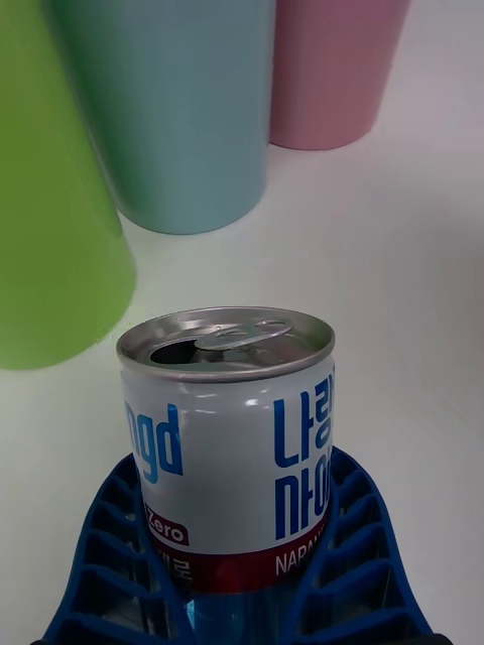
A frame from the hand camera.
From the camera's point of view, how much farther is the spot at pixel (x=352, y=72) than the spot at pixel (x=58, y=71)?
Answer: It's 13.7 cm deeper.
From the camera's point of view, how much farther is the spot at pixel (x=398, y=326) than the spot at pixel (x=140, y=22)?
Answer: It's 8.5 cm deeper.
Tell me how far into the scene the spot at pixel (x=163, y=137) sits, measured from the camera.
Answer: That's 25.8 cm.
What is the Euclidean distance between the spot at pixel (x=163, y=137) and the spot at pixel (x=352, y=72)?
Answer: Straight line: 17.9 cm.
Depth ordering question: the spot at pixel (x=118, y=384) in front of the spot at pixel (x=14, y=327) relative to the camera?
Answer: no
